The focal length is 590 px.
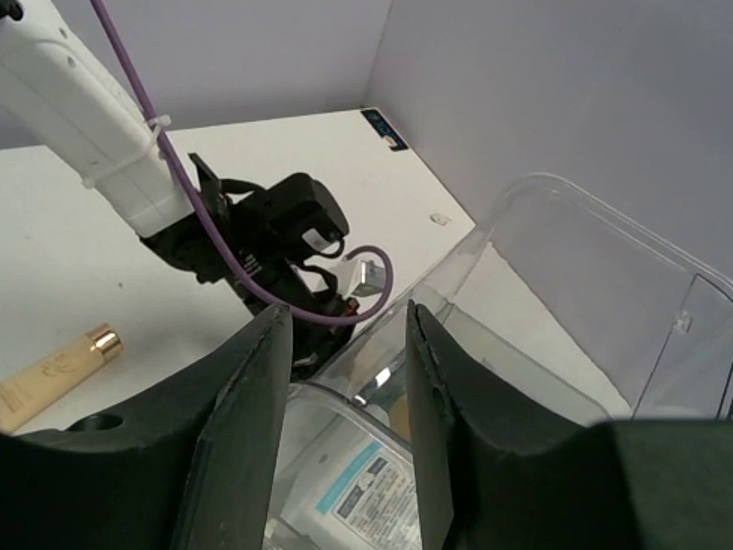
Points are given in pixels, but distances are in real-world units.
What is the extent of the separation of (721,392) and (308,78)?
2.579 feet

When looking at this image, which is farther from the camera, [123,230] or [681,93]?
[123,230]

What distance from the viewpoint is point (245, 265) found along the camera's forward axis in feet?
1.619

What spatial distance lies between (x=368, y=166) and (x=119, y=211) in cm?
52.0

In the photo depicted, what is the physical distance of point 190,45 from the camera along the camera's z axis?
2.609 ft

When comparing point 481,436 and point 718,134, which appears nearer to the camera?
point 481,436

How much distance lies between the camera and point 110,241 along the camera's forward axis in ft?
2.222

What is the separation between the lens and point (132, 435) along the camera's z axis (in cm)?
7.0

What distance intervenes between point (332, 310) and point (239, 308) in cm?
15.5

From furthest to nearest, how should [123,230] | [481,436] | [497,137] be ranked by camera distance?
[497,137] > [123,230] > [481,436]

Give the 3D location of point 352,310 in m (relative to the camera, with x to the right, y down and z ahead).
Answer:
(-0.014, 0.034, 0.572)

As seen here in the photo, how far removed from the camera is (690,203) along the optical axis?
601mm

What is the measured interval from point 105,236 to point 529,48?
56.0 cm

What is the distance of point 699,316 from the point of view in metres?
0.367

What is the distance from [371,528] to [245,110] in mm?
714

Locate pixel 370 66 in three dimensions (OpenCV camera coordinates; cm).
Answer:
(0.6, -35.6, 99.2)

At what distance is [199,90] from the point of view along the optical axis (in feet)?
2.806

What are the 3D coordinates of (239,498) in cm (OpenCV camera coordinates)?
(-2.0, 3.5, 9.4)

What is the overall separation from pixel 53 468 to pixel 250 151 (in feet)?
2.757

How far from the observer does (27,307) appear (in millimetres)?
596

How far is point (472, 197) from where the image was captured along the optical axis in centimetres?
86.9

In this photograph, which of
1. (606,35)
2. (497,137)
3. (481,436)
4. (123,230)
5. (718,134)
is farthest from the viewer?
(497,137)

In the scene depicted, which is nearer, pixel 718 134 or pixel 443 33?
pixel 718 134
